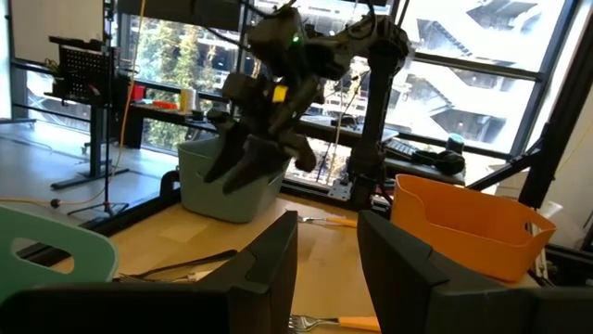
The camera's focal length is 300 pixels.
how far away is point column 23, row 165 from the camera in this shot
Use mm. Roughly 2796 millimetres
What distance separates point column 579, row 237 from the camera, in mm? Roughly 2807 millimetres
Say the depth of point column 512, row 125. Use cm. Roughly 285.5 centimetres
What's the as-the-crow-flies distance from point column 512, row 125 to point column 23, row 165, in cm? Roughly 466.2 centimetres
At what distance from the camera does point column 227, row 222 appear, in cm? Roughly 56.0 centimetres
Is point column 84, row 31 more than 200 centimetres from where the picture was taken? Yes
